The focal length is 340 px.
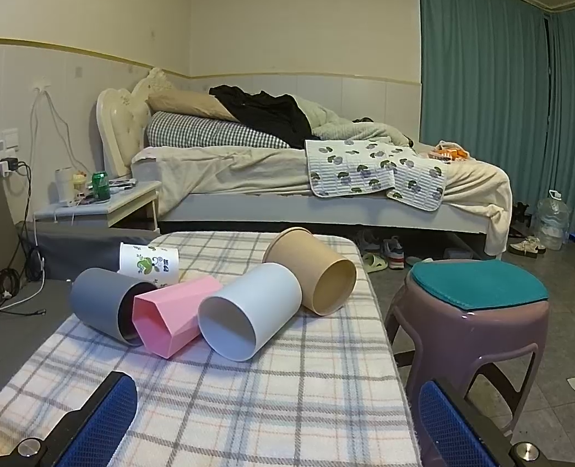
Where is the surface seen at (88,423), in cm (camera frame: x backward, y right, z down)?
(-6.7, -5.2, 4.8)

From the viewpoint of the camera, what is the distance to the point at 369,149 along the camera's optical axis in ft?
5.295

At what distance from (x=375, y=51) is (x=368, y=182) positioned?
74.08 inches

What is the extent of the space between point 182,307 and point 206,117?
1.669 m

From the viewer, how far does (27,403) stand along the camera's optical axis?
218 mm

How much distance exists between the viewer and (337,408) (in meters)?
0.253

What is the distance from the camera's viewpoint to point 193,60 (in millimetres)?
2738

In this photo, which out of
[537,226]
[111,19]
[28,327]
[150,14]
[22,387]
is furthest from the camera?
[537,226]

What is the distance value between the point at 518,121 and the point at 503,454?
375.8 centimetres

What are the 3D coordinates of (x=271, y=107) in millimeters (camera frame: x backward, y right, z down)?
(-1777, -85, -696)

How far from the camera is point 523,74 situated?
2582 millimetres

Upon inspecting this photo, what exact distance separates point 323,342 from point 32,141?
4.431 ft

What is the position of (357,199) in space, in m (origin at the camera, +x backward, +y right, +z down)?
(-1.553, 0.321, -0.163)

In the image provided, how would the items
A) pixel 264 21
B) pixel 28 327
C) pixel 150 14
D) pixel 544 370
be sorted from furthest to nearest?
pixel 264 21, pixel 150 14, pixel 544 370, pixel 28 327

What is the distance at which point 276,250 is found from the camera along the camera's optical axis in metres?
0.406

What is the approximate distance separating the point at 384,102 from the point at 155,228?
2.274 meters

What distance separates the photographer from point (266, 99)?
5.936 ft

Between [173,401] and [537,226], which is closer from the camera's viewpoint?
[173,401]

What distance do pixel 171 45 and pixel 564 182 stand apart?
3884mm

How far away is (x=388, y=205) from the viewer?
155.7 cm

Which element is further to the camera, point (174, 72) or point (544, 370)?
point (174, 72)

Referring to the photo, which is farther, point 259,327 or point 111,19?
point 111,19

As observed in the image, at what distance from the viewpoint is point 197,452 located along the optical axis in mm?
204
